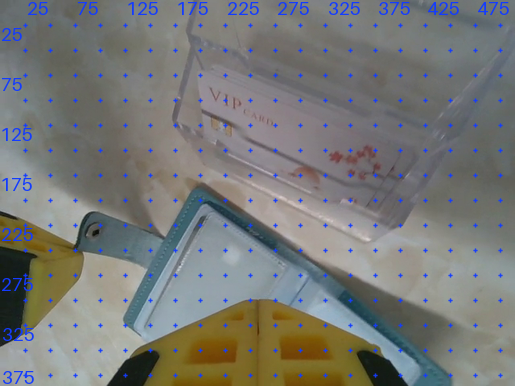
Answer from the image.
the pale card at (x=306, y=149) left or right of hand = right
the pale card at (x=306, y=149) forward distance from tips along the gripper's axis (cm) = 6
